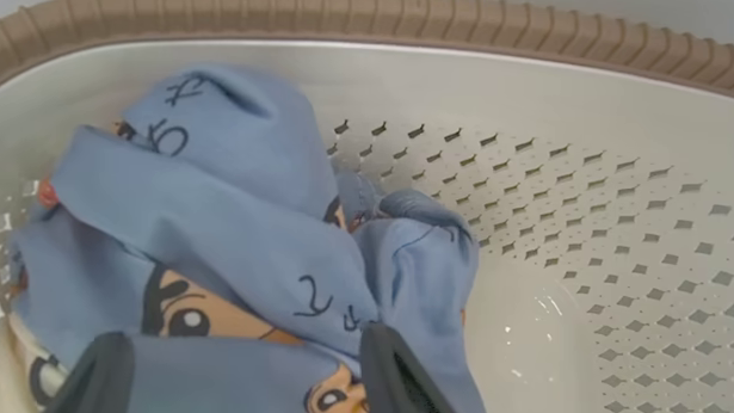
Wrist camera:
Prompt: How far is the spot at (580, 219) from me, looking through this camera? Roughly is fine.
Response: 26 cm.

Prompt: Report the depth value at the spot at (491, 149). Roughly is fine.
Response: 21 cm.

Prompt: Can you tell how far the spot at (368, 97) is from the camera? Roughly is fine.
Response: 17 cm.

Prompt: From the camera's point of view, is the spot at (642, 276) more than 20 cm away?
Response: Yes.

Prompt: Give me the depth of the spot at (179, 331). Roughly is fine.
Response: 11 cm.

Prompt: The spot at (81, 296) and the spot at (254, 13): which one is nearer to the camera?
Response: The spot at (81, 296).

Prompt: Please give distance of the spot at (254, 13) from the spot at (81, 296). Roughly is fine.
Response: 8 cm.

